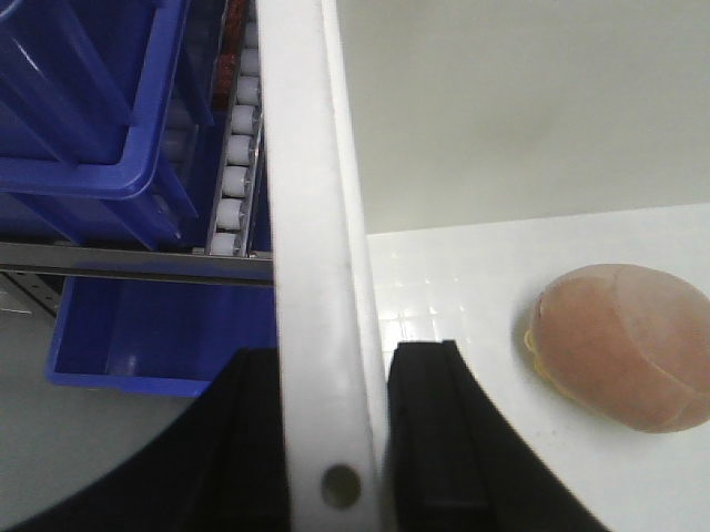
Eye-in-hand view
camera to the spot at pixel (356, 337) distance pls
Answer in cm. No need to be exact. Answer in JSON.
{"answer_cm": 8}
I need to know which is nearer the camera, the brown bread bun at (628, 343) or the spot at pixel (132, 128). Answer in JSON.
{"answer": "brown bread bun at (628, 343)"}
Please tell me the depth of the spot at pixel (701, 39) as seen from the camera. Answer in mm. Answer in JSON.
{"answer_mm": 217}
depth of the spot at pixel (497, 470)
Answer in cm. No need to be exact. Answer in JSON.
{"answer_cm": 7}
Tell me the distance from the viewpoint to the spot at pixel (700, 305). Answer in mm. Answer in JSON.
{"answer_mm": 273}
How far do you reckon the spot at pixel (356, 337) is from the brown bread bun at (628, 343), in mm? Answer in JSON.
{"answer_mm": 227}
